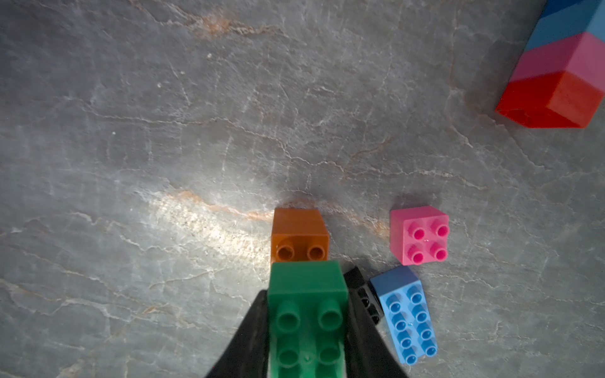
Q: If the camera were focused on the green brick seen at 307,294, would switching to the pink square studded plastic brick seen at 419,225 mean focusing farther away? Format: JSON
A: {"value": "yes"}
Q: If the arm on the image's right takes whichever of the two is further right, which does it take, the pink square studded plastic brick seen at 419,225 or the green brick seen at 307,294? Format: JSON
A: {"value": "the pink square studded plastic brick"}
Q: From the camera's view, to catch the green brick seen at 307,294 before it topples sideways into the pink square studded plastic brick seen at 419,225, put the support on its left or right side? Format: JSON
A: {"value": "right"}
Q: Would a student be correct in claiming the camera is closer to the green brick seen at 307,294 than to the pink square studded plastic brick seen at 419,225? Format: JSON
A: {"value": "yes"}
